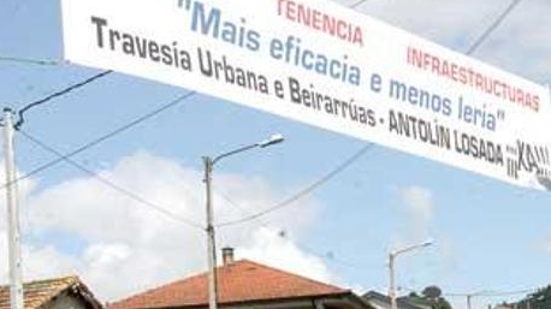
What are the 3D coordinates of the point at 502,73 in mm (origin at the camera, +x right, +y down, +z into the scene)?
(1978, -705, 13040)

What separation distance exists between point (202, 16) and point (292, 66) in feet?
3.12

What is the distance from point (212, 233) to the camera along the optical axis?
35.2 meters

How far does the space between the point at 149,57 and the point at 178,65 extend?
0.84 ft

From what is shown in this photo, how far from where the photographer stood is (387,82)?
39.3 ft

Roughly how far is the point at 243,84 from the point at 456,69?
8.03 ft

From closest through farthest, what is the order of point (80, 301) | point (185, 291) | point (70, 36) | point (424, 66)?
1. point (70, 36)
2. point (424, 66)
3. point (80, 301)
4. point (185, 291)

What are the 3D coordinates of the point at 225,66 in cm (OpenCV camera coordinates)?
(-35, -63, 1075)

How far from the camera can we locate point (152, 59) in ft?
33.8

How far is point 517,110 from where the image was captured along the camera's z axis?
43.2 feet

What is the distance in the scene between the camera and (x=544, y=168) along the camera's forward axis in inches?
533

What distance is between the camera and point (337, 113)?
11.6m

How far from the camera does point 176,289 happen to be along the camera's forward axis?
196 ft

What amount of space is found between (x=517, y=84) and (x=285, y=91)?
289cm

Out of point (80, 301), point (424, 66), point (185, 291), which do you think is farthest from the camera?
point (185, 291)

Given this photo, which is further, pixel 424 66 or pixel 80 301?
pixel 80 301

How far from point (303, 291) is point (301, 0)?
4478 cm

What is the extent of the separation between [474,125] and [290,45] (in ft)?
7.39

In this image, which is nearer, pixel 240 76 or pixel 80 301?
pixel 240 76

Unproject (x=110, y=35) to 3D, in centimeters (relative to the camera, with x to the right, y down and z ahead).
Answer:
(-109, -79, 1001)

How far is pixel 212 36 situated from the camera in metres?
10.7

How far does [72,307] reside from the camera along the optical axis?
32.3m

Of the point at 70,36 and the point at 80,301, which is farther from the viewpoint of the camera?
the point at 80,301
